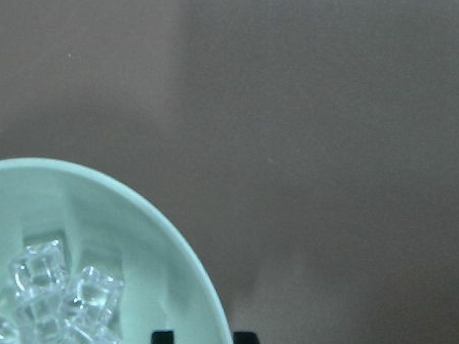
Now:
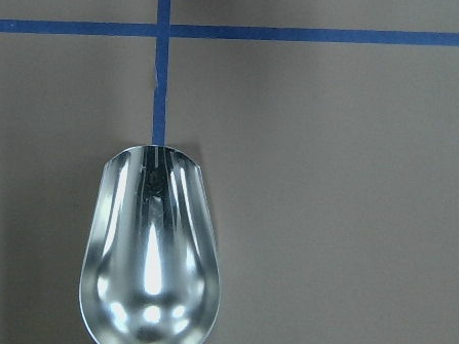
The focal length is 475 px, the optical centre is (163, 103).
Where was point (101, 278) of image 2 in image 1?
out of view
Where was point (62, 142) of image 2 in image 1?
out of view
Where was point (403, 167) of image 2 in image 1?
out of view
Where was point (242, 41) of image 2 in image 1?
out of view
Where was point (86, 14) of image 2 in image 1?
out of view
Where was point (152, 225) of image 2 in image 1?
out of view
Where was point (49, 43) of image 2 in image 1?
out of view
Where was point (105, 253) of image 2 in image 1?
out of view
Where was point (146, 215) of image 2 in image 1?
out of view
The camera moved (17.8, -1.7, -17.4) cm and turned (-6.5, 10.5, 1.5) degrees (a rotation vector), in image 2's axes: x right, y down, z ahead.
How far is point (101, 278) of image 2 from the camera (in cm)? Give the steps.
Match in image 1: out of view, so can't triangulate
Estimated depth ≈ 34.5 cm
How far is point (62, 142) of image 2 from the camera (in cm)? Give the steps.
Match in image 1: out of view, so can't triangulate
Estimated depth ≈ 37.5 cm
